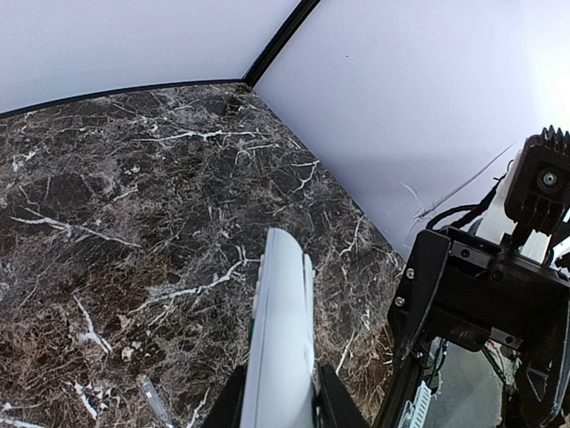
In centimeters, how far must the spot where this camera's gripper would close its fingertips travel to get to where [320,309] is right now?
39.3

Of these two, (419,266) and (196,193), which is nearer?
(419,266)

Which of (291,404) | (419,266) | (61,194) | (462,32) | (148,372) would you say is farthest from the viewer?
(462,32)

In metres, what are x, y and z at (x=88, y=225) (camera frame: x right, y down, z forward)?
(-0.229, 0.012, 0.321)

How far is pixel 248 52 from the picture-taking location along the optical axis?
725 millimetres

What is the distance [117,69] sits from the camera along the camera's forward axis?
1.499 ft

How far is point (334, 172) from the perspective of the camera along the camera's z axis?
2.706 feet

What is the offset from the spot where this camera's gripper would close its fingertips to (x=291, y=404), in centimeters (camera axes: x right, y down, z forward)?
(0.1, -0.7, -2.6)

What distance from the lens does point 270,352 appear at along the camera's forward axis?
8.1 centimetres

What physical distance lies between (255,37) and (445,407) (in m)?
0.976

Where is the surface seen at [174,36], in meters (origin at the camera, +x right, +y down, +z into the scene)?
(-0.199, -0.343, 0.494)

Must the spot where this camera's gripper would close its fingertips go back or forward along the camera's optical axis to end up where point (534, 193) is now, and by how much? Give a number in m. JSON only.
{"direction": "forward", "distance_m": 0.028}

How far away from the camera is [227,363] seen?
33.1 centimetres

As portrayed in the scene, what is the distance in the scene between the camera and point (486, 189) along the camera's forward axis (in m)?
0.623

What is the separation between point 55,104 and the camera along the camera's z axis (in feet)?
1.225

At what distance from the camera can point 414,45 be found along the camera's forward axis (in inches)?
23.33

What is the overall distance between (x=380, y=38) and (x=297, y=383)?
30.22 inches

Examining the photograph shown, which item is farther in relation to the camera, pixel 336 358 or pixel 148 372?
pixel 336 358

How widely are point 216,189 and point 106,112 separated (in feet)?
0.754

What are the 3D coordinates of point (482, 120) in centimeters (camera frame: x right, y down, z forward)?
(47.3, -21.8, 57.5)

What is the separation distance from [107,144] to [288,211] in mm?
333

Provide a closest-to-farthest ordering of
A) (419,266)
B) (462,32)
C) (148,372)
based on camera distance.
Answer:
(419,266)
(148,372)
(462,32)

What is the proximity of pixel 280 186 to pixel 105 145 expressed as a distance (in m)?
0.330

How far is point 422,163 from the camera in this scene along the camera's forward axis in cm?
69.1

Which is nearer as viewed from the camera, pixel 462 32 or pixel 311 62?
pixel 462 32

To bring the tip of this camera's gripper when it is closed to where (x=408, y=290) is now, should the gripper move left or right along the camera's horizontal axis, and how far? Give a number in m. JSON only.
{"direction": "right", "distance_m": 0.079}

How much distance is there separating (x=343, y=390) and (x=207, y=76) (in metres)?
0.754
